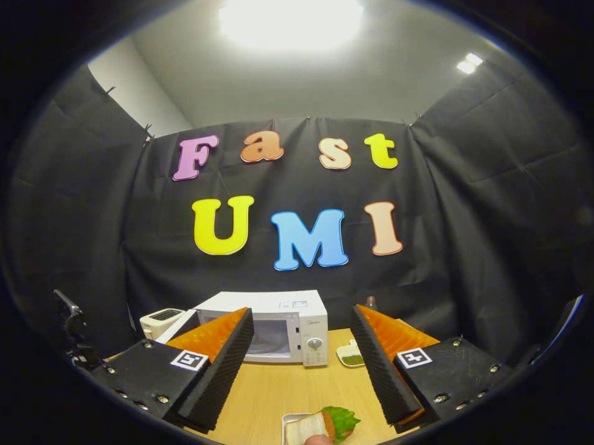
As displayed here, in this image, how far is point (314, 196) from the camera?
912 mm

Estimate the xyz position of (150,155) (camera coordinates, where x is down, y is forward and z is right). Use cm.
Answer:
(-48.5, 93.9, -92.1)

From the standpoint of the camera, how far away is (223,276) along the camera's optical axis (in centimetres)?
81.4

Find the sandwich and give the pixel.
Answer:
(326, 425)

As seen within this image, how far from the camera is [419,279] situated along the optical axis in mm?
806

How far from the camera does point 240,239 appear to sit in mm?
855

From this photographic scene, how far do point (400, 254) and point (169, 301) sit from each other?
3.808 feet

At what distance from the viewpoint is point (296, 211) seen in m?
0.893

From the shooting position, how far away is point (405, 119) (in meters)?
1.073

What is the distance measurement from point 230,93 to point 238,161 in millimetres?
1664

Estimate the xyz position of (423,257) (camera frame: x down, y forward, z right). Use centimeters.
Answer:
(19.2, 82.6, 62.4)

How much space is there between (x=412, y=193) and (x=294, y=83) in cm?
188.2

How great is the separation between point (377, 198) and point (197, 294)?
100.9cm

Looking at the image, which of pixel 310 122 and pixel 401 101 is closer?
pixel 310 122

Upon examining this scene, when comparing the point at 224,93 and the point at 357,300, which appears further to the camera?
the point at 224,93

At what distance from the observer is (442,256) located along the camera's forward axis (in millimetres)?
796

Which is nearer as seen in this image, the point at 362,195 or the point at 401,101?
the point at 362,195

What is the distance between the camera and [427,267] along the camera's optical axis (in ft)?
2.653
